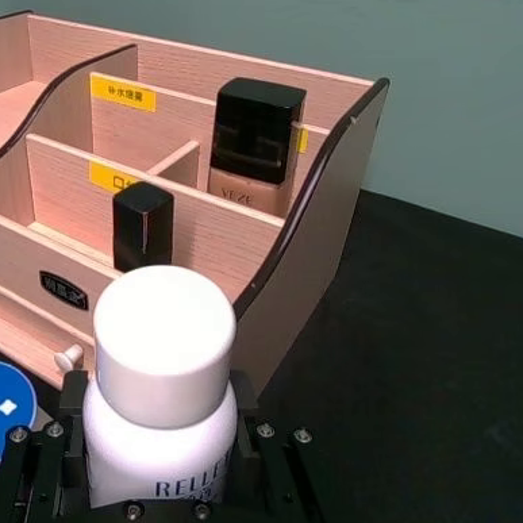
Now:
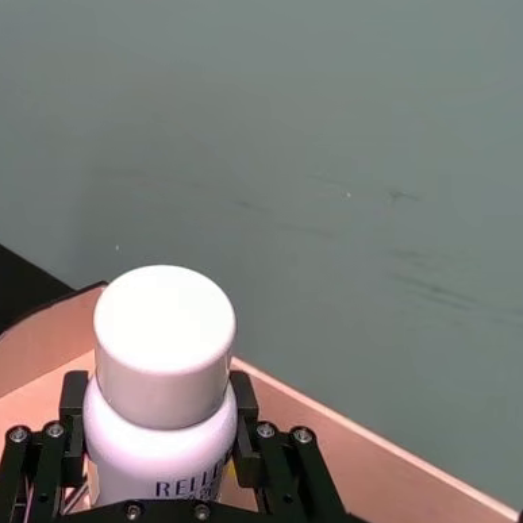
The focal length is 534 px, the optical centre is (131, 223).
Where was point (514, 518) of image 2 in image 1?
[370, 84]
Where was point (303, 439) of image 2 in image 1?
on the gripper
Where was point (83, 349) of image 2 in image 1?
[18, 80]
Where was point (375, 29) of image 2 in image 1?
out of view
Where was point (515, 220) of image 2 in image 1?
out of view
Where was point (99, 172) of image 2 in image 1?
out of view
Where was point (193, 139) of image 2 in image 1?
out of view
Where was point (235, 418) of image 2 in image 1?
on the gripper
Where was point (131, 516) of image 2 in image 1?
on the gripper
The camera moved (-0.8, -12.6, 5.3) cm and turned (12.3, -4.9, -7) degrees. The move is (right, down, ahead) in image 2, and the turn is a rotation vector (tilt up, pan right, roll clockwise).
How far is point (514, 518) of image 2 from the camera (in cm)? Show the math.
Match in image 1: (370, 84)
Lens distortion: small
Corrected for the turn = (370, 84) rotated by (-12.3, 4.9, 7) degrees = (428, 231)
Shift in y = 231 - 518 = -287 px
Pixels from centre = 231 - 223 = 8 px
Depth = (focal length * move down - pixels from centre * move ahead) / shift = (534 * (-12.6) - 8 * 5.3) / (-287) = (-6728.4 - 42.4) / (-287) = -6770.8 / (-287) = 23.6 cm
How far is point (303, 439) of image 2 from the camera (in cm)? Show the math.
Match in image 1: it moves with the camera, so can't triangulate
Estimated depth ≈ 13.6 cm
